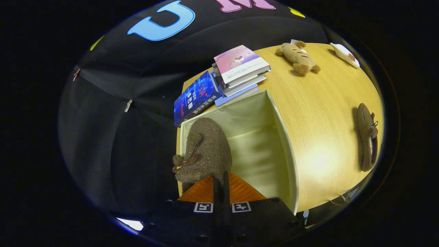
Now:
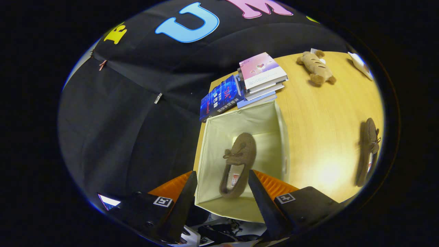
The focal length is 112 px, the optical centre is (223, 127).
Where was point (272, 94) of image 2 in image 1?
[254, 87]
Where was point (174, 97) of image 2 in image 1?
[145, 103]
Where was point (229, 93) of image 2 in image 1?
[205, 91]
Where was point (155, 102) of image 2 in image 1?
[126, 110]
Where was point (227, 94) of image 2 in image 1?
[203, 92]
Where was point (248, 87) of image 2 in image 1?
[226, 81]
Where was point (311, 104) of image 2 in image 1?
[298, 94]
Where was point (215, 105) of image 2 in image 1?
[190, 106]
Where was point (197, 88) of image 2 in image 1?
[170, 91]
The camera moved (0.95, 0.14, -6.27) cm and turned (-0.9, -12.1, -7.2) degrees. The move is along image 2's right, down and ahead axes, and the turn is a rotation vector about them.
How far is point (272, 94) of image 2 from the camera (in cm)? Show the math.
Same point in image 1: (254, 87)
Lens distortion: too large to triangulate
Depth ≈ 39.0 cm
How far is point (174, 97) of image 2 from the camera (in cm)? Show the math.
Same point in image 1: (145, 103)
Lens distortion: too large to triangulate
Depth ≈ 87.7 cm
